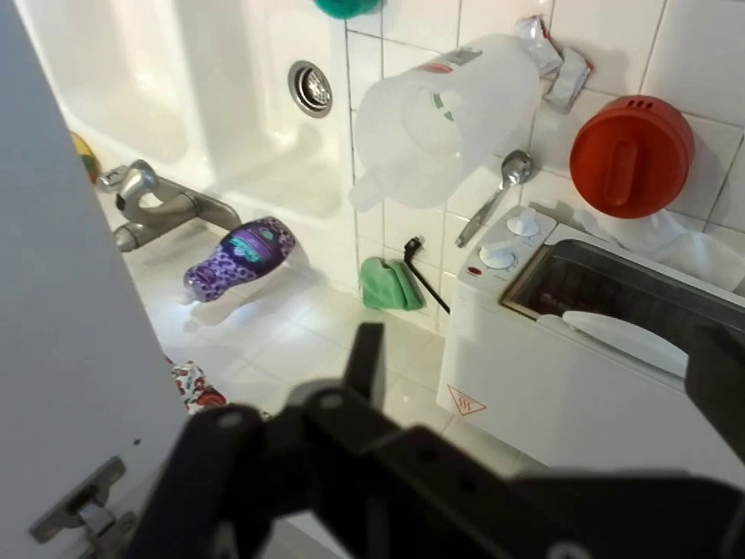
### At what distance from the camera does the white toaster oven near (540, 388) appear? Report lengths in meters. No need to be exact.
The white toaster oven near (540, 388) sits about 0.64 m away.

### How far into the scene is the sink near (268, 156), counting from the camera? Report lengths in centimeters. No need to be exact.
The camera is 121 cm from the sink near (268, 156).

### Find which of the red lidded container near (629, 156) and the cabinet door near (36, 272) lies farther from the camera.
Probably the red lidded container.

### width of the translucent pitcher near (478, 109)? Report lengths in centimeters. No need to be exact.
Something like 12 cm.

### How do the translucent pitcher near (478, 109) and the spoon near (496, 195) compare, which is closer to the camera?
The translucent pitcher sits closer.

